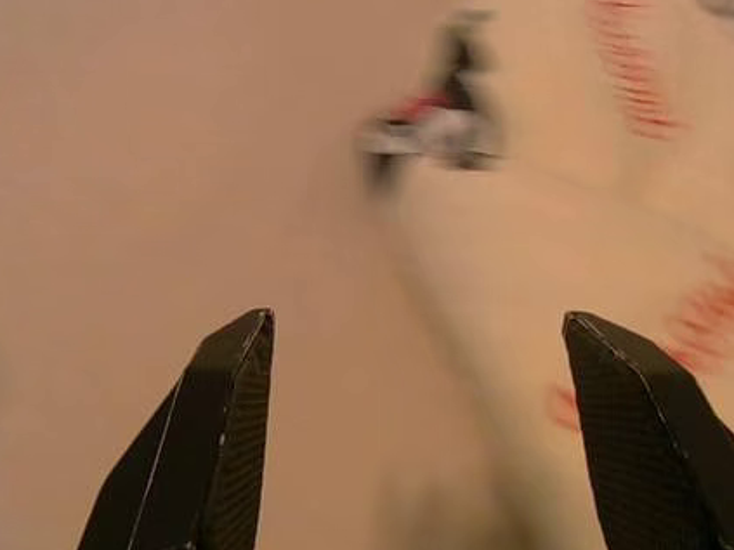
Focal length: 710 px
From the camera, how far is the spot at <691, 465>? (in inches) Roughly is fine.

3

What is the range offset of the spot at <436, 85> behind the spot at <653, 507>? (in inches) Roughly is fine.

17

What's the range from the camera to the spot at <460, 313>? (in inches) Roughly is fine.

16

